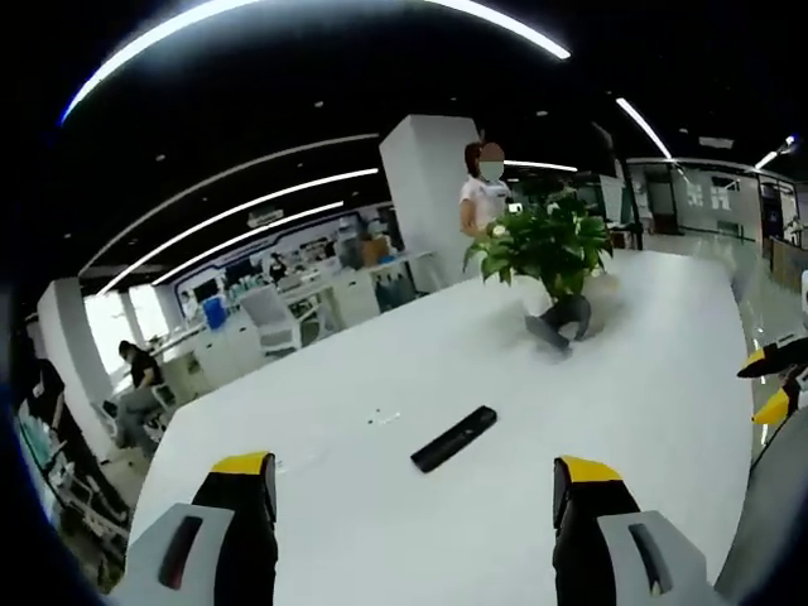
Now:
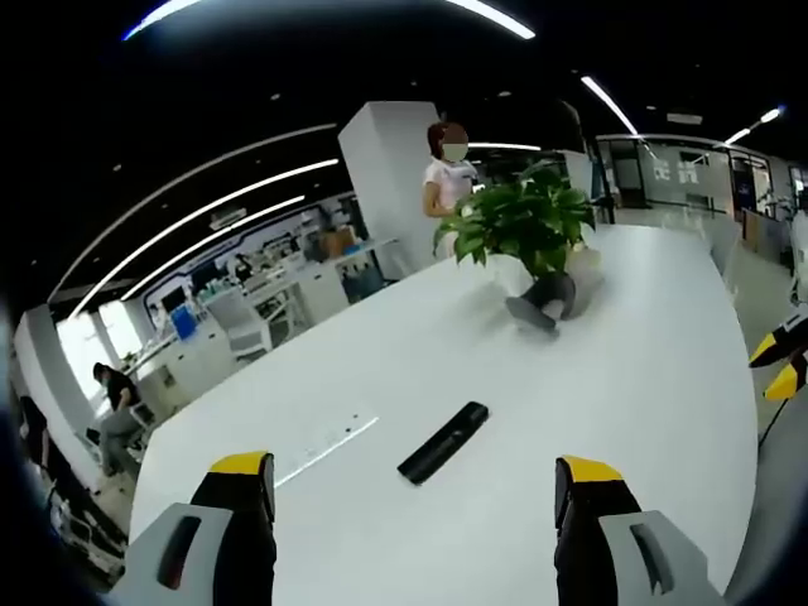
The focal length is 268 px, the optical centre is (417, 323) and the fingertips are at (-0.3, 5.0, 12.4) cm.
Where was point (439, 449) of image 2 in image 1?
[450, 444]
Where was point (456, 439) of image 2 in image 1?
[466, 437]
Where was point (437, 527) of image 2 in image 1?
[439, 512]
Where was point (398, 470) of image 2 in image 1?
[411, 459]
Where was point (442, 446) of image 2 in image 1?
[453, 441]
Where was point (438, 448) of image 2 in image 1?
[449, 443]
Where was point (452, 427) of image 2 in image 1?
[464, 426]
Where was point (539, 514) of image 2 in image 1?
[538, 512]
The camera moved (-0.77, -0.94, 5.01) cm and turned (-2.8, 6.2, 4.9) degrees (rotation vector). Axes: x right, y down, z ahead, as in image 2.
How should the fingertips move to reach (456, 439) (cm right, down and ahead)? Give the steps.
Match in image 1: (466, 437)
Lens distortion: small
Corrected for the turn = (466, 437) rotated by (2.8, -6.2, -4.9) degrees = (445, 417)
Disparity in y = 417 − 439 = -22 px
Pixels from centre = 417 − 323 = 94 px
Depth = (focal length × move down − pixels from centre × move ahead) / disparity = (268 × (-0.94) − 94 × 5.01) / (-22) = (-251.92 − 470.94) / (-22) = -722.86 / (-22) = 32.9 cm
Right of the camera ≈ 5.1 cm
Down from the camera ≈ 15.4 cm
From the fingertips = (right, down, depth) − fingertips = (5.1, 15.4, 32.9) − (-0.3, 5.0, 12.4) = (5.4, 10.4, 20.5) cm
Would the fingertips close on that exact spot? no
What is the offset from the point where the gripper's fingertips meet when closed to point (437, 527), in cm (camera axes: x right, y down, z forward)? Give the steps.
Match in image 1: (439, 512)
Lens distortion: too large to triangulate
Depth by eye ≈ 23.0 cm
Right of the camera ≈ 2.2 cm
Down from the camera ≈ 22.2 cm
From the fingertips = (right, down, depth) − fingertips = (2.2, 22.2, 23.0) − (-0.3, 5.0, 12.4) = (2.5, 17.2, 10.6) cm
Would the fingertips close on that exact spot? no
